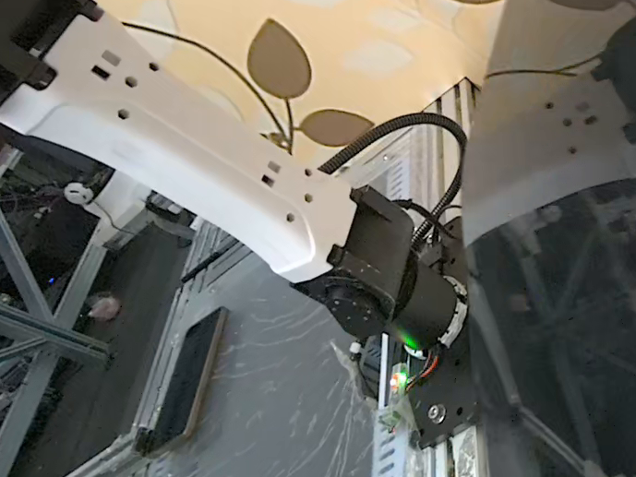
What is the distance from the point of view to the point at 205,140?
1.385 feet

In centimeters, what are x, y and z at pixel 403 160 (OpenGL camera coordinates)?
(10.2, 8.7, -75.0)

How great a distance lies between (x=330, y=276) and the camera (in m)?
0.471

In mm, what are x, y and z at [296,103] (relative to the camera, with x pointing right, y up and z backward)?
(-19, 155, -807)

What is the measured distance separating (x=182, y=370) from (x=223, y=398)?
0.114 meters

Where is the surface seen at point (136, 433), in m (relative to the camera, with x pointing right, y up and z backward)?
(-0.198, -0.218, -0.915)

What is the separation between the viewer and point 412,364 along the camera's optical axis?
0.548 m

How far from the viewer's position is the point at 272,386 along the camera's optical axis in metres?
0.745

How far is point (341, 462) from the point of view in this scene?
0.590 m

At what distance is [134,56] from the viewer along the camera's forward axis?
41.2 centimetres

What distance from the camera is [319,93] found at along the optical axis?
790 mm

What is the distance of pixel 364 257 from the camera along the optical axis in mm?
475

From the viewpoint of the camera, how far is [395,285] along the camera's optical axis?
1.595 ft

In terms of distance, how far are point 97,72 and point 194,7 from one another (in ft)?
1.214
